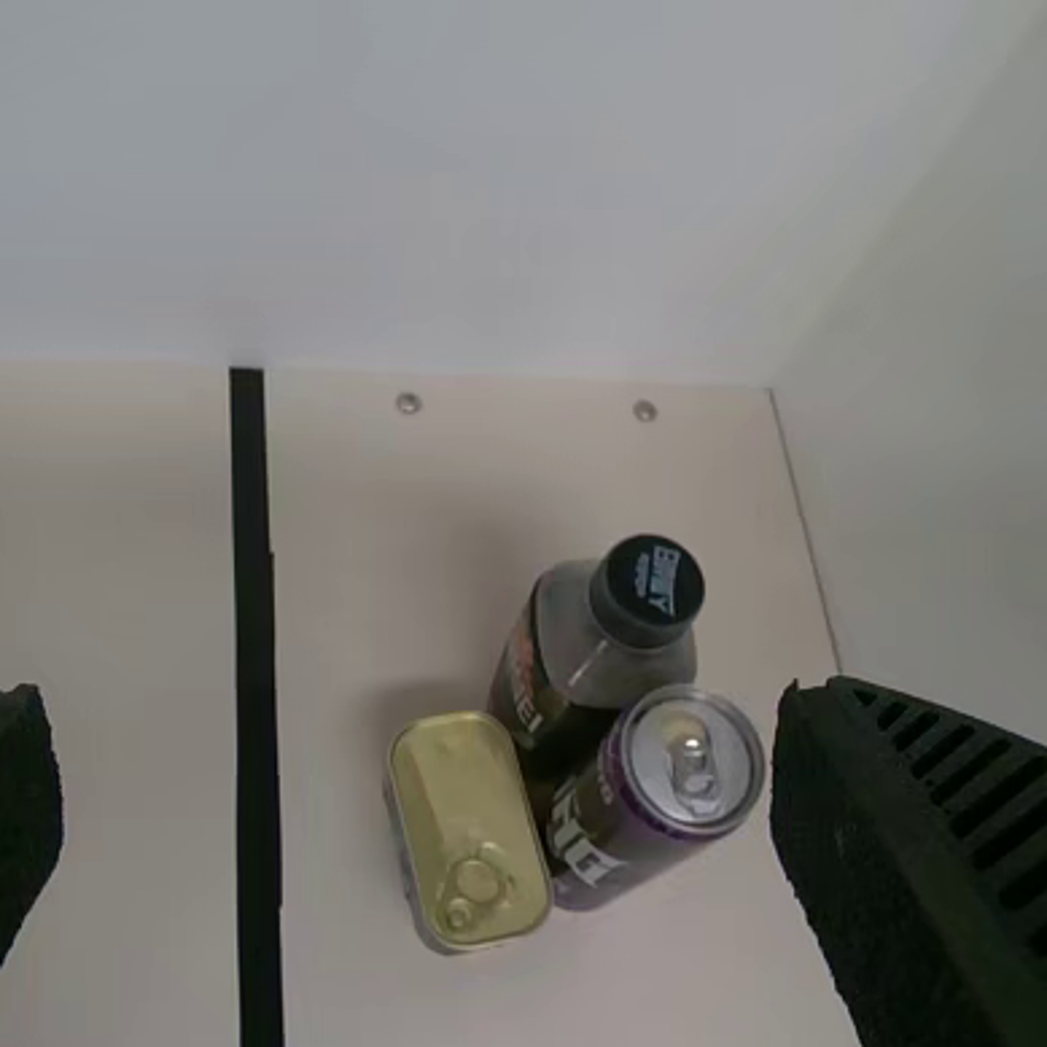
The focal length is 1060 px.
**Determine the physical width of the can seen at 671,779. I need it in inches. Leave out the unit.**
2.0

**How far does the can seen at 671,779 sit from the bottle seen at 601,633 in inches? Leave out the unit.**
2.4

